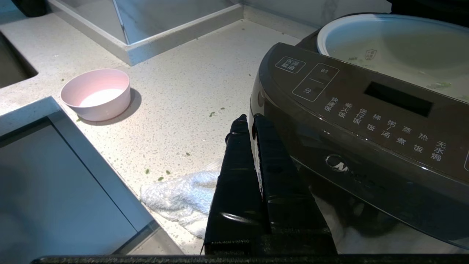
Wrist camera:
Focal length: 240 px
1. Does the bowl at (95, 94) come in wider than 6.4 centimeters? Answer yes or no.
yes
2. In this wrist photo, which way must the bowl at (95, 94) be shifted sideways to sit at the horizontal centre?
right
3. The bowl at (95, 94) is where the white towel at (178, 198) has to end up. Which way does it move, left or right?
left
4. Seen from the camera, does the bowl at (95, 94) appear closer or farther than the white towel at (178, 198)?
farther
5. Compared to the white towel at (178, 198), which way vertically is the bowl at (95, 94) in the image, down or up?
up
